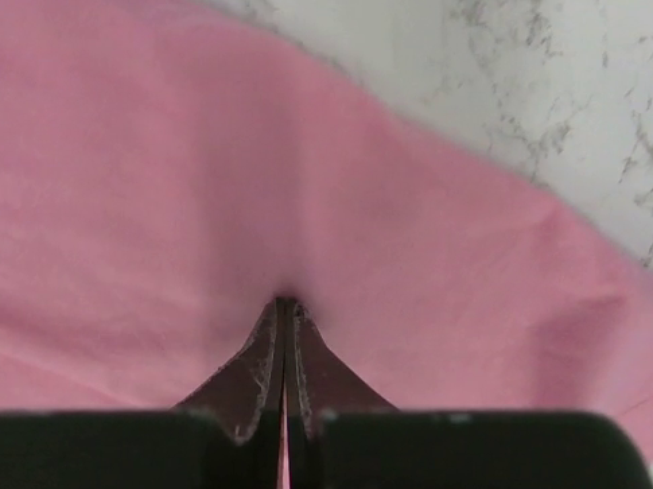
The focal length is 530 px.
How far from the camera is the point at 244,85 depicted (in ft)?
0.433

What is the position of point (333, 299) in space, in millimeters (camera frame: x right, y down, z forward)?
(2, 16, 152)

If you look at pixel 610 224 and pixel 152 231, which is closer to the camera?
pixel 152 231

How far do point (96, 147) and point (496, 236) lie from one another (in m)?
0.114

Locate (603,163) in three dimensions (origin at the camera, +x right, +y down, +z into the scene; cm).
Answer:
(8.6, -2.5, 16.8)

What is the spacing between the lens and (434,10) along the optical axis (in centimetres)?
14.2

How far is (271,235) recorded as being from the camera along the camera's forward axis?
0.144m

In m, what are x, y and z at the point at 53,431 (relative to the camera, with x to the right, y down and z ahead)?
(-0.017, 0.012, 0.032)

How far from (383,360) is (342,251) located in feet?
0.121

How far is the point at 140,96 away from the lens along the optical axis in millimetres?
127

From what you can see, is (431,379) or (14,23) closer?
(14,23)

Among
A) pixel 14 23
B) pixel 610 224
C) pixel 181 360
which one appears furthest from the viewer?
pixel 610 224

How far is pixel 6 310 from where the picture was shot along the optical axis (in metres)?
0.132

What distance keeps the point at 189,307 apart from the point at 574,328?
0.120m

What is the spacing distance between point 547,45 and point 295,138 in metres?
0.077

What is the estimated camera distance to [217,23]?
127 millimetres

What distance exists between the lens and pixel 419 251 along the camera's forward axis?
155 millimetres

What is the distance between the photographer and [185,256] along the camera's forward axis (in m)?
0.140

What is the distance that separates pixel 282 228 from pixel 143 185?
0.126 feet

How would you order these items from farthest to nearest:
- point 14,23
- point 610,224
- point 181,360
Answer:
1. point 610,224
2. point 181,360
3. point 14,23

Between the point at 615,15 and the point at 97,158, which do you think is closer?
the point at 97,158

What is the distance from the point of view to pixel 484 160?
0.156 m

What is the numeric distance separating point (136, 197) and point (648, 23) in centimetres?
15.4
